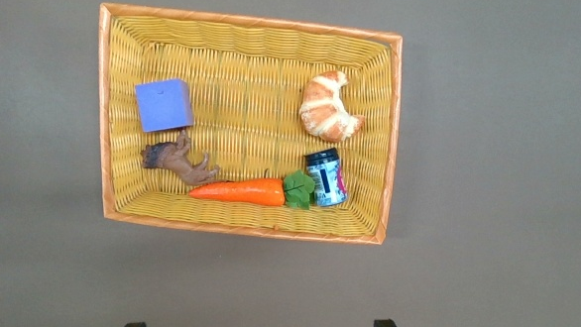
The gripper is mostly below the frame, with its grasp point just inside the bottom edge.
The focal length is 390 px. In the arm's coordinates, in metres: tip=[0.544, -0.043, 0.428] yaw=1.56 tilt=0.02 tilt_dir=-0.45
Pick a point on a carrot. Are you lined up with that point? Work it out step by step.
Carrot: at (258, 190)
Spot straight below the gripper: (280, 191)
Gap right in the picture ≈ -0.032 m
Gap up in the picture ≈ 0.002 m
Picture right, in the arm's axes = (cos(yaw), sin(yaw)) = (cos(1.56), sin(1.56)) = (0.011, 1.000)
Picture up, in the arm's axes = (-sin(yaw), cos(yaw)) = (-1.000, 0.011)
Move = gap right × picture right + gap up × picture up = -0.032 × (0.011, 1.000) + 0.002 × (-1.000, 0.011) = (-0.002, -0.032) m
Goal = tip + move = (0.544, -0.043) + (-0.002, -0.032) = (0.542, -0.075) m
Distance to move = √((-0.002)² + (-0.032)²) = 0.032 m
Lined up (within 0.02 m)? 0.032 ≥ 0.02, so no
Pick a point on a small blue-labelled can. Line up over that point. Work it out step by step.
Small blue-labelled can: at (323, 164)
Spot straight below the gripper: (280, 191)
Gap right in the picture ≈ 0.061 m
Gap up in the picture ≈ 0.039 m
Picture right, in the arm's axes = (cos(yaw), sin(yaw)) = (cos(1.56), sin(1.56)) = (0.011, 1.000)
Picture up, in the arm's axes = (-sin(yaw), cos(yaw)) = (-1.000, 0.011)
Move = gap right × picture right + gap up × picture up = 0.061 × (0.011, 1.000) + 0.039 × (-1.000, 0.011) = (-0.038, 0.061) m
Goal = tip + move = (0.544, -0.043) + (-0.038, 0.061) = (0.506, 0.018) m
Distance to move = √((-0.038)² + 0.061²) = 0.072 m
Lined up already (within 0.02 m)? 0.072 ≥ 0.02, so no
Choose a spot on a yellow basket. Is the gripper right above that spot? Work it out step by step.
Yellow basket: at (247, 66)
Spot straight below the gripper: (280, 191)
Gap right in the picture ≈ -0.045 m
Gap up in the picture ≈ 0.178 m
Picture right, in the arm's axes = (cos(yaw), sin(yaw)) = (cos(1.56), sin(1.56)) = (0.011, 1.000)
Picture up, in the arm's axes = (-sin(yaw), cos(yaw)) = (-1.000, 0.011)
Move = gap right × picture right + gap up × picture up = -0.045 × (0.011, 1.000) + 0.178 × (-1.000, 0.011) = (-0.178, -0.043) m
Goal = tip + move = (0.544, -0.043) + (-0.178, -0.043) = (0.366, -0.086) m
Distance to move = √((-0.178)² + (-0.043)²) = 0.183 m
Lined up (within 0.02 m)? 0.183 ≥ 0.02, so no
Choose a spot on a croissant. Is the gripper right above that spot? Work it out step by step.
Croissant: at (326, 120)
Spot straight below the gripper: (280, 191)
Gap right in the picture ≈ 0.064 m
Gap up in the picture ≈ 0.099 m
Picture right, in the arm's axes = (cos(yaw), sin(yaw)) = (cos(1.56), sin(1.56)) = (0.011, 1.000)
Picture up, in the arm's axes = (-sin(yaw), cos(yaw)) = (-1.000, 0.011)
Move = gap right × picture right + gap up × picture up = 0.064 × (0.011, 1.000) + 0.099 × (-1.000, 0.011) = (-0.098, 0.065) m
Goal = tip + move = (0.544, -0.043) + (-0.098, 0.065) = (0.446, 0.022) m
Distance to move = √((-0.098)² + 0.065²) = 0.118 m
Lined up (within 0.02 m)? 0.118 ≥ 0.02, so no
